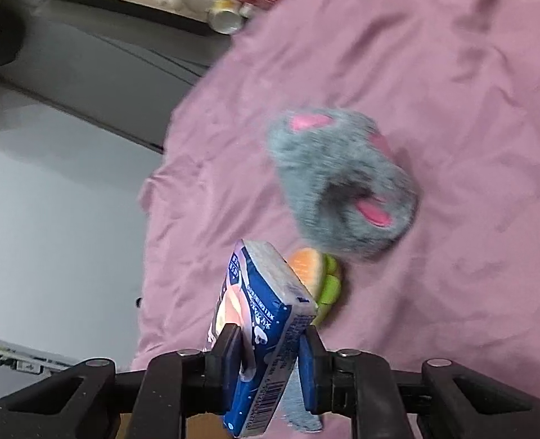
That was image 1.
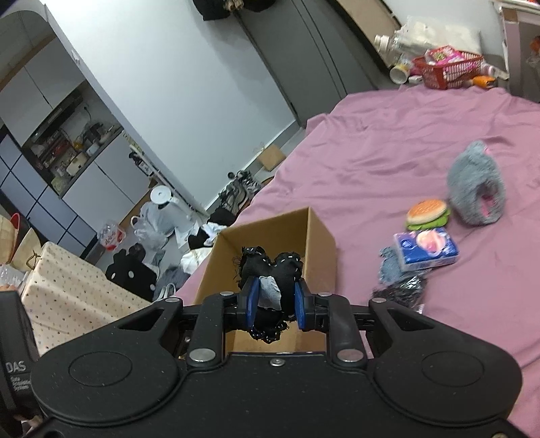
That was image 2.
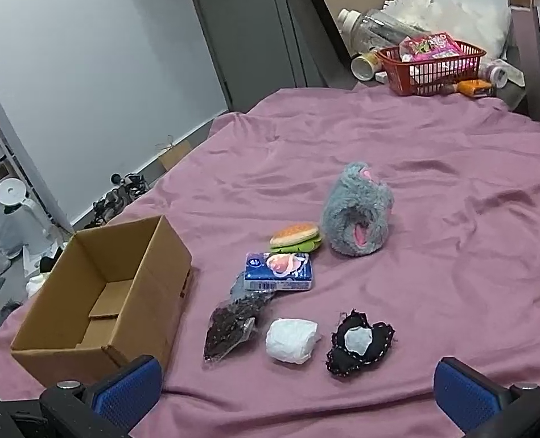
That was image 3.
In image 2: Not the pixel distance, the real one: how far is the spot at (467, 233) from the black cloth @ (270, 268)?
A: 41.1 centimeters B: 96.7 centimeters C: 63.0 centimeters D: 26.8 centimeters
D
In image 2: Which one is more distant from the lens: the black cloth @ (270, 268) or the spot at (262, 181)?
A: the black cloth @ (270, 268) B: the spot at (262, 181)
B
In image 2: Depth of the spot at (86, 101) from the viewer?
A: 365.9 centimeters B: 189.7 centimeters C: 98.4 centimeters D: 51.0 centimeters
B
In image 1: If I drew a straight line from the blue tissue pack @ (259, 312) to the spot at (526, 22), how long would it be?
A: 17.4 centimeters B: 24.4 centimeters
B
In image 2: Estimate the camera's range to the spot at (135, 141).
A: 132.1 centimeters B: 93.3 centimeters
A
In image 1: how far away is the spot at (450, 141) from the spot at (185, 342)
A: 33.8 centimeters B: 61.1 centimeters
A
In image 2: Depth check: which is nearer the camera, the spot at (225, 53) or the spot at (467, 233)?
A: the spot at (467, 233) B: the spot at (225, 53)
A
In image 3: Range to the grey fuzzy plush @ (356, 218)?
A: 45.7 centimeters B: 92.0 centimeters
A
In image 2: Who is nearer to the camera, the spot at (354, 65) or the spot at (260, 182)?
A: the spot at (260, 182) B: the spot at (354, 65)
B
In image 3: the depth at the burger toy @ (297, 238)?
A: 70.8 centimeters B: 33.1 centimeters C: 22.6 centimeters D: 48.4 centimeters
D
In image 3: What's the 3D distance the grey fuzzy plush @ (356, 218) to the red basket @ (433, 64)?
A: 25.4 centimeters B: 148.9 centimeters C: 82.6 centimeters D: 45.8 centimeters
D
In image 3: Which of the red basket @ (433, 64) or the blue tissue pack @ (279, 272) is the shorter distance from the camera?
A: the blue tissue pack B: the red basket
A
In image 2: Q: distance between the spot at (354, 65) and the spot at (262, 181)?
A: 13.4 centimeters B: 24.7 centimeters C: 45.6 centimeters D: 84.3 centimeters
D
